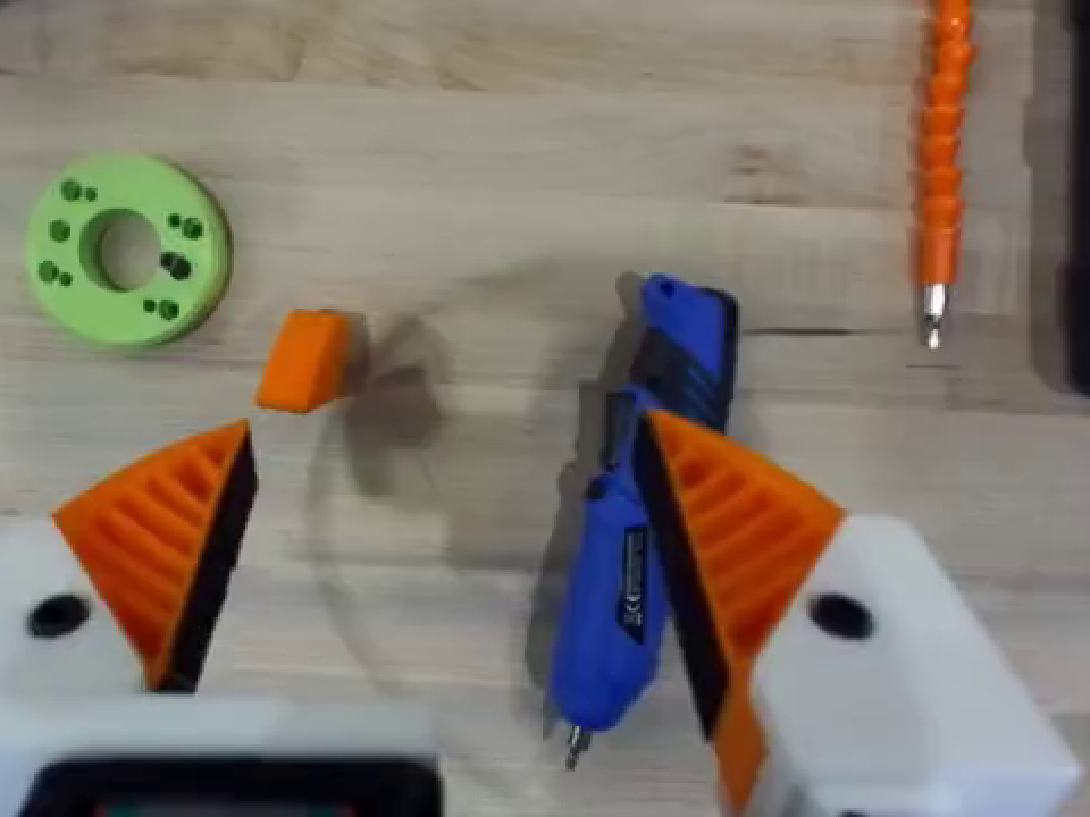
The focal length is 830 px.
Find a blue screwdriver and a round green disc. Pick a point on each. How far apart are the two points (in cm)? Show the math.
Blue screwdriver: at (680, 375), depth ~ 35.7 cm
Round green disc: at (110, 189), depth ~ 37.4 cm
Gap across the image ~ 26.5 cm
Depth gap = 37.4 - 35.7 = 1.7 cm
Total distance = sqrt(gap across the image**2 + depth gap**2) = sqrt(26.5**2 + 1.7**2) = 26.6 cm
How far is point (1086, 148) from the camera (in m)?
0.372
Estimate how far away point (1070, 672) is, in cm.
39.7
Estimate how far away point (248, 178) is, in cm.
39.2
